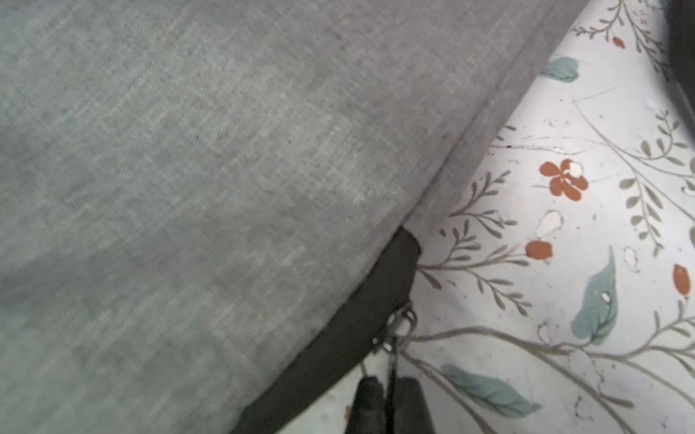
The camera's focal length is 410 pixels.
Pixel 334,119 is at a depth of 9.9 centimetres.
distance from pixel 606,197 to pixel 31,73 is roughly 17.0 centimetres
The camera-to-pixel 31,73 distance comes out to 9.4 centimetres.
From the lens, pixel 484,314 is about 12.5 centimetres away.
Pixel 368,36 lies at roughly 10.9 centimetres from the camera.
